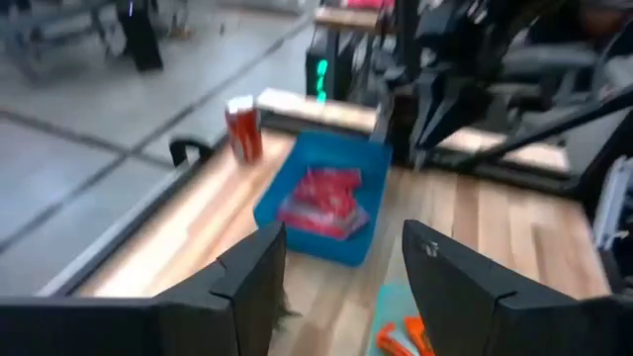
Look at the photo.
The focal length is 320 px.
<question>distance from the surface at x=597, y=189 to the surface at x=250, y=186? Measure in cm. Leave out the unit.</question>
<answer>63.8</answer>
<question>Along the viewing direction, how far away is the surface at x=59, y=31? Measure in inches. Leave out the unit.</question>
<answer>123.8</answer>
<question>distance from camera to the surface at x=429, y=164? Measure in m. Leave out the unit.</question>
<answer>0.674</answer>
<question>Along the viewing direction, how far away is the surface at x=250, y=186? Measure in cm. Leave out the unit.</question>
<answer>63.1</answer>
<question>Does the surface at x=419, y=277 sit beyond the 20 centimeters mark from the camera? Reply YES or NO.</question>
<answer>NO</answer>
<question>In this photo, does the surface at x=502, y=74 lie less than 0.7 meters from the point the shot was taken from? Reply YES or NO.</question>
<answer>YES</answer>
